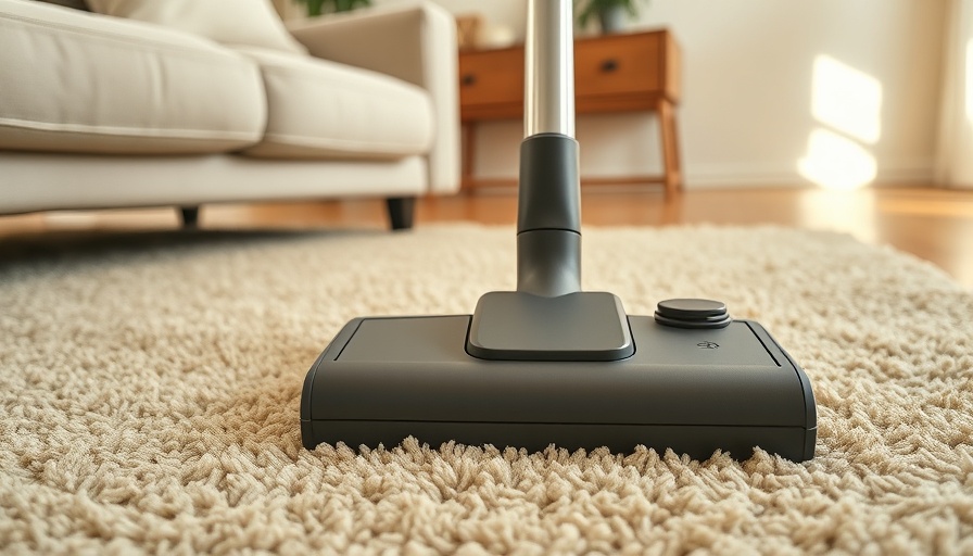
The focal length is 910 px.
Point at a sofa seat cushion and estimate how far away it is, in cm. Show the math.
Position in the image: (339, 111)
Edge pixels: (267, 98), (432, 128)
Apparent size = sqrt((432 - 267)**2 + (128 - 98)**2) = 168 px
True size ~ 43.6 cm
Distance = focal length * true size / apparent size = 910 * 43.6 / 168 = 236.2 cm
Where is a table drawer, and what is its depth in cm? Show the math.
Position in the image: (618, 65)
Edge pixels: (575, 72), (661, 59)
Apparent size = sqrt((661 - 575)**2 + (72 - 59)**2) = 87 px
True size ~ 36.3 cm
Distance = focal length * true size / apparent size = 910 * 36.3 / 87 = 379.7 cm
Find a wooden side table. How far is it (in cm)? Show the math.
Position in the image: (594, 91)
Edge pixels: (459, 91), (679, 91)
Apparent size = 679 - 459 = 220 px
True size ~ 91.8 cm
Distance = focal length * true size / apparent size = 910 * 91.8 / 220 = 379.7 cm
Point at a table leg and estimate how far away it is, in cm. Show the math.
Position in the image: (669, 147)
Edge pixels: (664, 98), (673, 193)
Apparent size = sqrt((673 - 664)**2 + (193 - 98)**2) = 95 px
True size ~ 40.3 cm
Distance = focal length * true size / apparent size = 910 * 40.3 / 95 = 386.0 cm
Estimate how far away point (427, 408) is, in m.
1.357
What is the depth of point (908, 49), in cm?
385.6
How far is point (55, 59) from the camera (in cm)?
191.0
